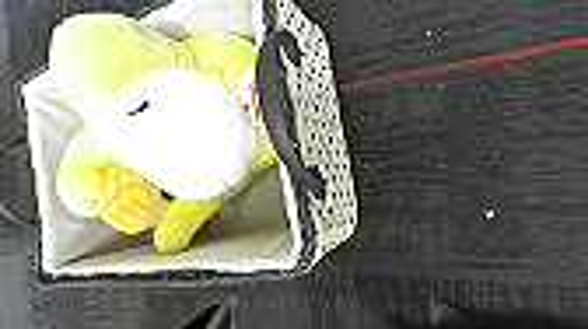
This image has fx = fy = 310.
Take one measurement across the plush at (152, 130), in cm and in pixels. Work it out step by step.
Real size ~ 19.3 cm
Endpoints: (79, 135), (250, 125)
Size in the image = sqrt((250 - 79)**2 + (135 - 125)**2) = 171 px
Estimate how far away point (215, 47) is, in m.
0.341
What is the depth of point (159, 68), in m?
0.283
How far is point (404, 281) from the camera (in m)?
0.376
